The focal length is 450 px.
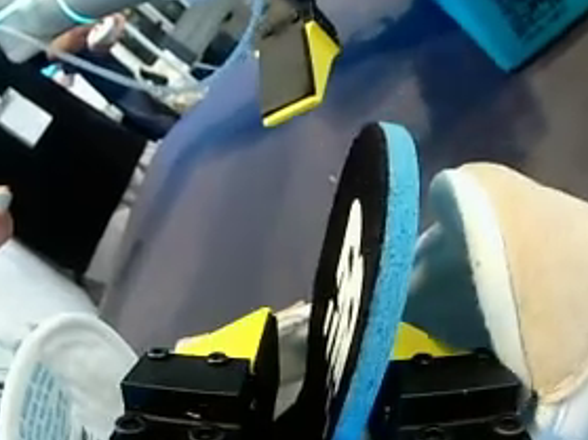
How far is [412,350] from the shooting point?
0.308 feet

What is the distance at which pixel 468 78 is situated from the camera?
0.922 feet

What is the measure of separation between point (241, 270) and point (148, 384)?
305mm

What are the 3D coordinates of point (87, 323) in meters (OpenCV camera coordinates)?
(-0.061, 0.032, 0.119)

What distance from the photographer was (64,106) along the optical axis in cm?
85.3

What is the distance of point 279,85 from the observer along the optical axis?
144 mm

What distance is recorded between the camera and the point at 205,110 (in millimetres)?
835

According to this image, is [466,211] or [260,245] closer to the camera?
[466,211]

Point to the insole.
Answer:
[357, 266]

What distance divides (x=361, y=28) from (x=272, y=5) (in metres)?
0.346

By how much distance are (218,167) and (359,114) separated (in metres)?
0.269

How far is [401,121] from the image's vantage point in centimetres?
31.9

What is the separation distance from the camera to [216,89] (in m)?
0.863

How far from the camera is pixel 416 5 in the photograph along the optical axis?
1.304 ft

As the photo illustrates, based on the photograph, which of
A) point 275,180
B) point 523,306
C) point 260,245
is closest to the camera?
point 523,306

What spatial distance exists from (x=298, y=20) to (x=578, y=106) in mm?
159

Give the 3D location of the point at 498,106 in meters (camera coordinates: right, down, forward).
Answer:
(0.126, -0.068, 0.247)

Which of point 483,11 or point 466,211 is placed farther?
point 483,11
